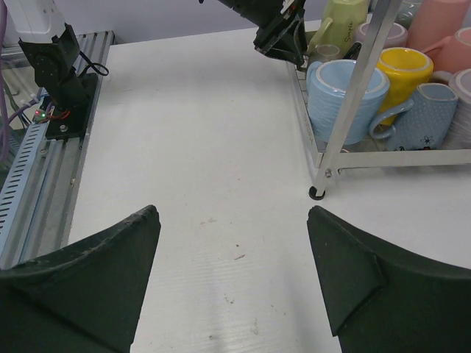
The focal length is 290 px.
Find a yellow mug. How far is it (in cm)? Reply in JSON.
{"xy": [408, 68], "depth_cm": 39.1}
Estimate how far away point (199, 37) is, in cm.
73.2
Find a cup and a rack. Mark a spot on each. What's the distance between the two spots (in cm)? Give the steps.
Cup: at (421, 125), depth: about 35.7 cm
Rack: at (333, 156), depth: about 35.0 cm
Difference in the image plane: about 12.1 cm
Depth difference = 35.7 - 35.0 = 0.7 cm
Distance = sqrt(difference in the image plane^2 + depth difference^2) = sqrt(12.1^2 + 0.7^2) = 12.1 cm
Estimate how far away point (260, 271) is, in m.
0.36
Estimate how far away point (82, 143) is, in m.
0.52
